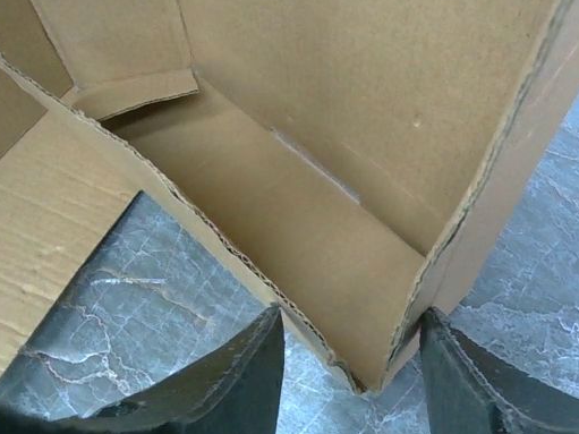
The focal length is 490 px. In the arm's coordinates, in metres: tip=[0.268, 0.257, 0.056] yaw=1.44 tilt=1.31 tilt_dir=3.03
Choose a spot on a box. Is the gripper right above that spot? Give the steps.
Box: pixel (337, 137)
Spot straight below the gripper: (358, 349)
Gap right in the image: about -0.007 m
Gap up in the image: about 0.076 m
Image right, in the arm's axes = (cos(yaw), sin(yaw)) = (cos(1.44), sin(1.44)) = (0.130, 0.991)
Image up, in the arm's axes = (-sin(yaw), cos(yaw)) = (-0.991, 0.130)
Move = gap right * image right + gap up * image up = -0.007 * (0.130, 0.991) + 0.076 * (-0.991, 0.130) = (-0.076, 0.003) m
Target = tip + move = (0.268, 0.257) + (-0.076, 0.003) = (0.192, 0.260) m
Distance to move = sqrt((-0.076)^2 + 0.003^2) = 0.076 m
Lined up (within 0.02 m)? 0.076 >= 0.02, so no
